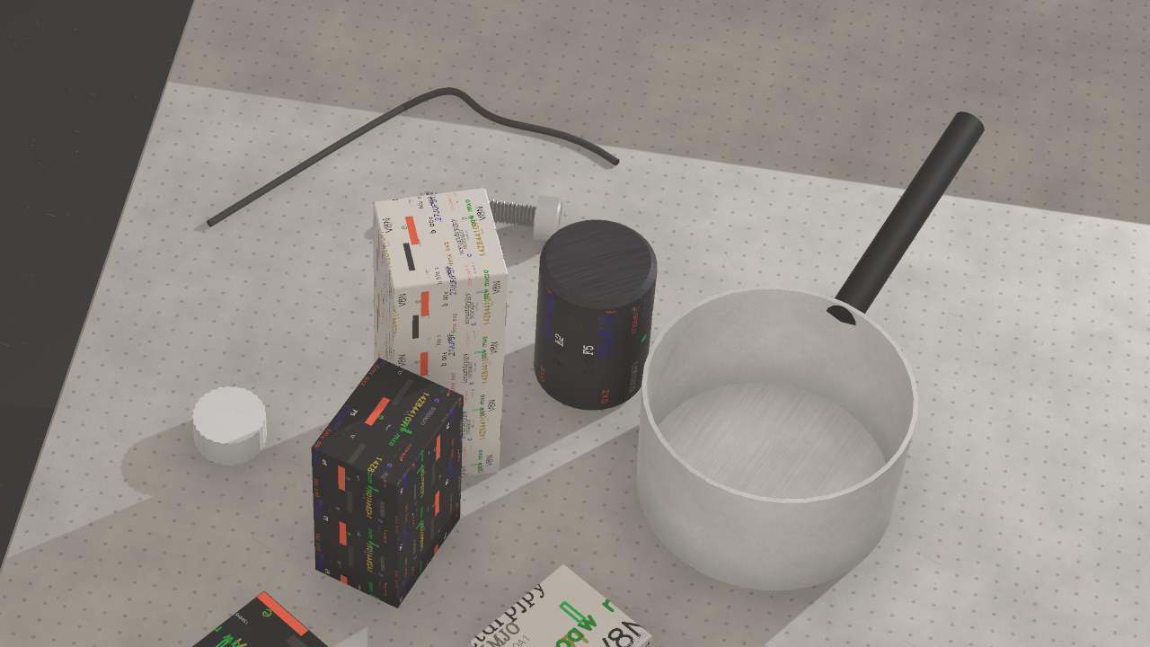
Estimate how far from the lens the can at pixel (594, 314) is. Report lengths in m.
1.88 m
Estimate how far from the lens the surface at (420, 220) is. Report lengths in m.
1.79 m
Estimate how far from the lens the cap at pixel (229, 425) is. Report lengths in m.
1.91 m
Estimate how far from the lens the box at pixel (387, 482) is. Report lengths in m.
1.76 m
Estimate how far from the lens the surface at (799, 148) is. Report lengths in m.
2.11 m
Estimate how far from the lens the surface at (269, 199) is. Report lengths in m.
2.06 m
